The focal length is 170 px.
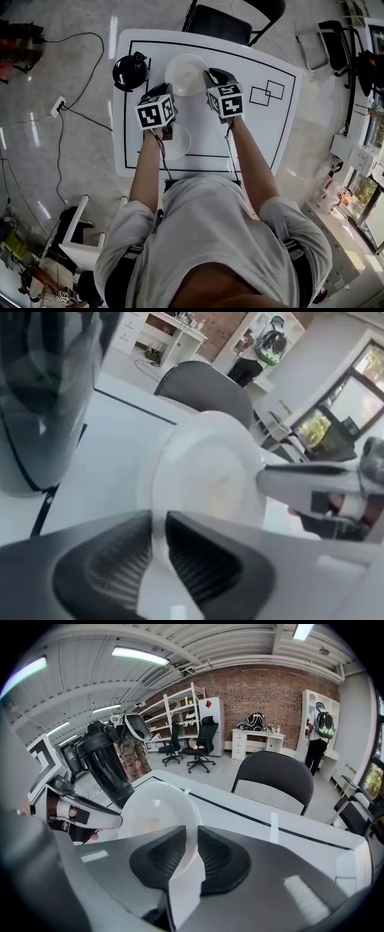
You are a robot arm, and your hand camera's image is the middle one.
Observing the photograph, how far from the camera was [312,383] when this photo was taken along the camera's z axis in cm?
241.5

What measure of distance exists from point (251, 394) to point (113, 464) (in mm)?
3581

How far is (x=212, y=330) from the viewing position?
2275mm

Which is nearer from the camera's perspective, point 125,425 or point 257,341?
point 125,425

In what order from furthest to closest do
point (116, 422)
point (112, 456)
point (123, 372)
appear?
point (123, 372) > point (116, 422) > point (112, 456)

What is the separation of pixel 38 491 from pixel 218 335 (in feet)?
10.423

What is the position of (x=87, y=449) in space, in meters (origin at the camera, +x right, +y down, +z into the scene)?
(-0.093, -0.012, 0.136)

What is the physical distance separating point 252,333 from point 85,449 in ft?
10.171

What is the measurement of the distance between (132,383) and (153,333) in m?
1.164

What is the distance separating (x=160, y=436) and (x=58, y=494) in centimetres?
13.2

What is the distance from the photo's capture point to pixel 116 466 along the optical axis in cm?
14.7

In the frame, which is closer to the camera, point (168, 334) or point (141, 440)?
point (141, 440)

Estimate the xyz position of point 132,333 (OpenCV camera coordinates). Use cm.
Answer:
(-70.4, -167.6, 166.4)

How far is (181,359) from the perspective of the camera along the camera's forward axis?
2.317 m

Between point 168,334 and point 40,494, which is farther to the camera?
point 168,334

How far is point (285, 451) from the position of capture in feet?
5.276

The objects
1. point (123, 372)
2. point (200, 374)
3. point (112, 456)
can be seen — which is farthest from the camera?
point (123, 372)

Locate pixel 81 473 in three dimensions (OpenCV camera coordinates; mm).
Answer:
(-89, 10, 123)

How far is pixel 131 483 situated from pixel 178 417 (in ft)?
0.457

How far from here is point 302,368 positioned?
2537mm

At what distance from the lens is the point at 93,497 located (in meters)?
0.122

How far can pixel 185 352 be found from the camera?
224.8cm

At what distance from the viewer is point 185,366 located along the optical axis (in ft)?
1.844
